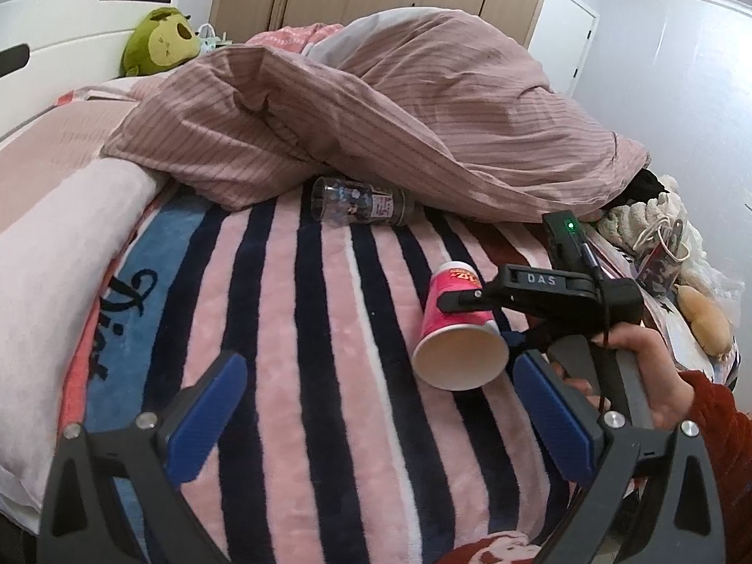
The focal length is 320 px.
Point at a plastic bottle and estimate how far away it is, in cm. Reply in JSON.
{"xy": [343, 202], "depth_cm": 42.4}
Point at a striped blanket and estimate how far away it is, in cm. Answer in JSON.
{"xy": [345, 471], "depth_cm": 19.3}
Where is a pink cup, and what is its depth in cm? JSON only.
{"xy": [460, 351], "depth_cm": 25.1}
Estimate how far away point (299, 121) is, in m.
0.42
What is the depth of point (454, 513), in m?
0.18
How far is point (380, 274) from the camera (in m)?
0.38
